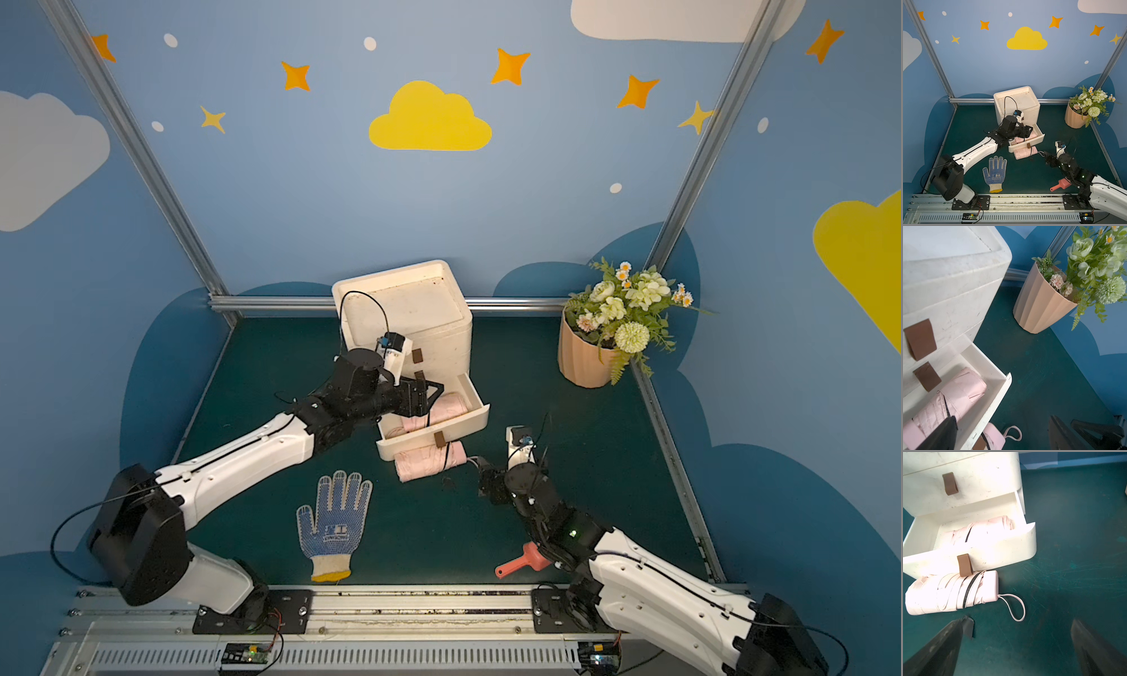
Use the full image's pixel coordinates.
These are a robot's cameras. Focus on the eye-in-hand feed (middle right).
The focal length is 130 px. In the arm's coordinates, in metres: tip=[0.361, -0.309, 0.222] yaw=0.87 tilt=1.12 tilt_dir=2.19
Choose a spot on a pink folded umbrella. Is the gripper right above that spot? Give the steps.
Pink folded umbrella: at (959, 394)
Going straight down, the gripper lands at: (956, 429)
Offset right in the picture ~ -0.014 m (measured parallel to the ground, though from here the point appears right of the landing spot)
Offset up in the picture ~ 0.046 m
Picture right, in the arm's axes = (cos(yaw), sin(yaw)) = (cos(0.87), sin(0.87)) = (0.645, 0.764)
Picture up, in the arm's axes = (-sin(yaw), cos(yaw)) = (-0.764, 0.645)
Move = offset right * picture right + offset up * picture up = -0.014 * (0.645, 0.764) + 0.046 * (-0.764, 0.645) = (-0.044, 0.019) m
Goal = tip + move = (0.361, -0.309) + (-0.044, 0.019) = (0.317, -0.290) m
Distance to move = sqrt((-0.044)**2 + 0.019**2) = 0.048 m
Lined up (within 0.02 m)? 0.048 >= 0.02, so no
